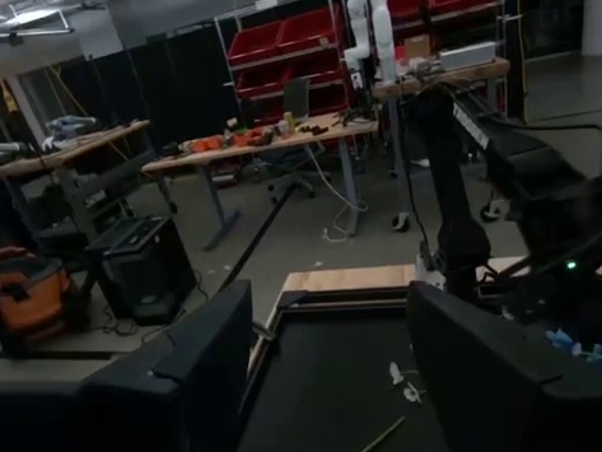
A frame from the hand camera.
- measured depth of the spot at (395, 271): 0.94 meters
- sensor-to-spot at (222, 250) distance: 3.40 meters
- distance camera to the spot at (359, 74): 2.63 meters
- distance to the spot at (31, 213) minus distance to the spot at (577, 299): 2.99 meters
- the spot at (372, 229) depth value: 3.09 meters
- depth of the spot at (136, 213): 4.43 meters
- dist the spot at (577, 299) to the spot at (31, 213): 3.99 meters
